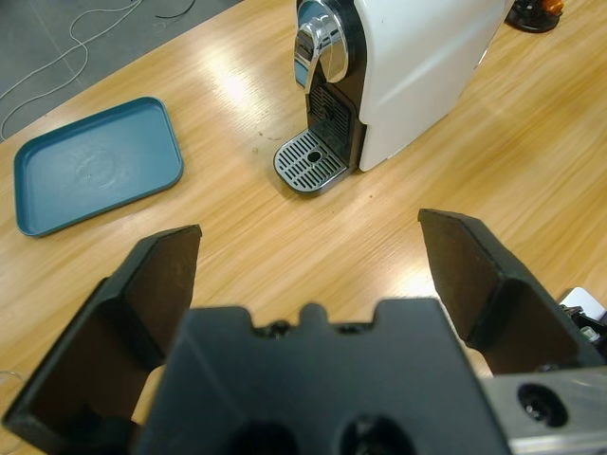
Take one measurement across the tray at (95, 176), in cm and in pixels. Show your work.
Actual span ≈ 24.3 cm
Opposite edges: (14, 196), (174, 134)
Span in pixels = √((174 - 14)² + (196 - 134)²) = 172 px
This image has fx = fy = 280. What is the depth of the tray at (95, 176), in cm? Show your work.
Distance from the camera = focal length × actual span / span in pixels = 280 × 24.3 / 172 = 39.6 cm
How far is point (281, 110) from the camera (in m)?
0.431
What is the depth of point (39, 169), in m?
0.413
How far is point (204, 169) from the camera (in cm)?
40.3
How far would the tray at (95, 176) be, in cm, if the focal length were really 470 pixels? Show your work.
Distance from the camera = focal length × actual span / span in pixels = 470 × 24.3 / 172 = 66.4 cm
